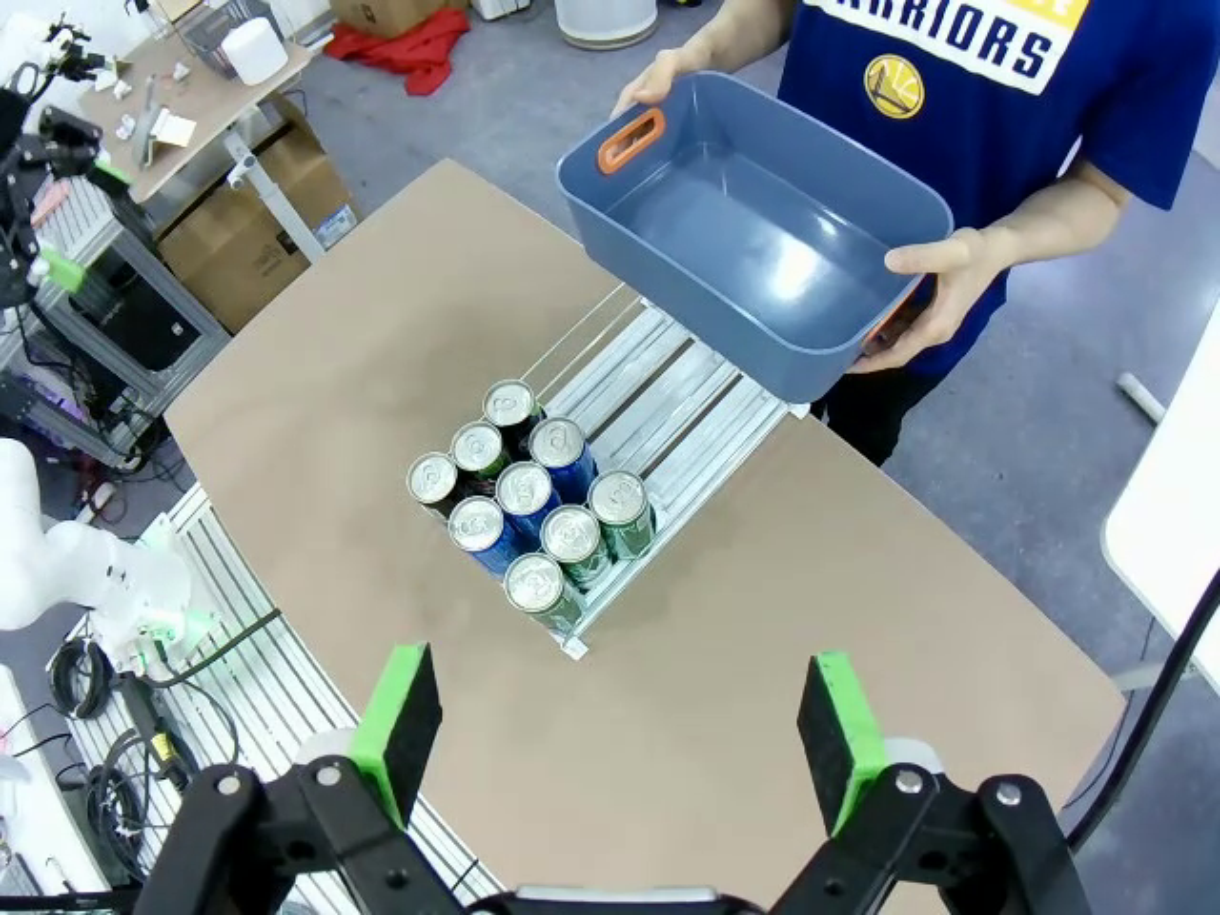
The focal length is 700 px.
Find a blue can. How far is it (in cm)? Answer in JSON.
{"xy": [557, 439], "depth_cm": 63.1}
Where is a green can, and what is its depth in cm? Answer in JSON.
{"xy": [620, 504], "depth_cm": 60.2}
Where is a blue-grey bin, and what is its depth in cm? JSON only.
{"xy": [752, 220], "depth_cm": 58.5}
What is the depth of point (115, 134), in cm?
143.5
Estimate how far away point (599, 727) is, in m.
0.666
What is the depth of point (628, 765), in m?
0.649
